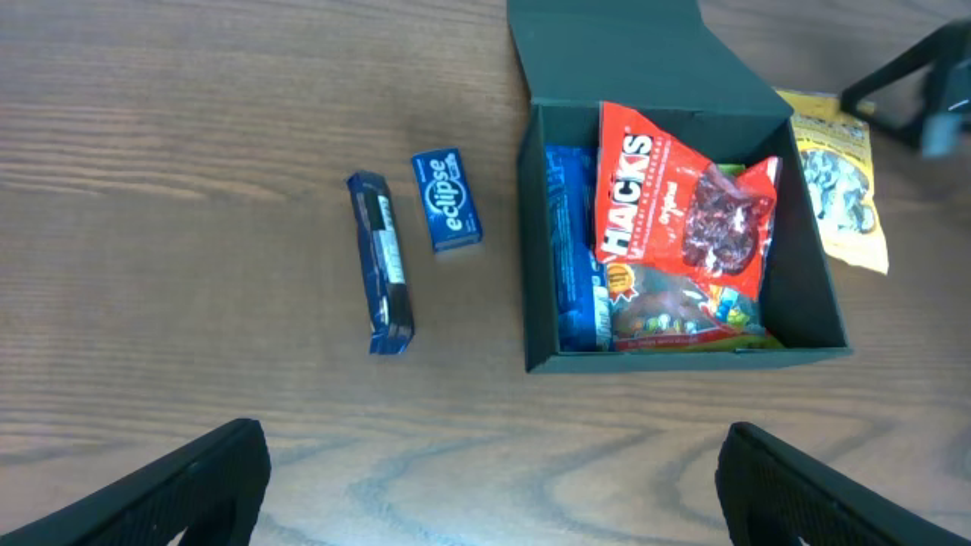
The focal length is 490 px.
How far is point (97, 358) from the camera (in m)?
0.338
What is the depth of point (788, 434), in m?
0.372
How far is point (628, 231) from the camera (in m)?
0.344
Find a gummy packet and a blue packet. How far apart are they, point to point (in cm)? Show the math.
Gummy packet: at (683, 219), depth ≈ 34.7 cm
Blue packet: at (449, 214), depth ≈ 37.5 cm
Offset across the image ≈ 16.7 cm
Depth offset = 37.5 - 34.7 = 2.8 cm
Total distance = √(offset across the image² + depth offset²) = √(16.7² + 2.8²) = 16.9 cm
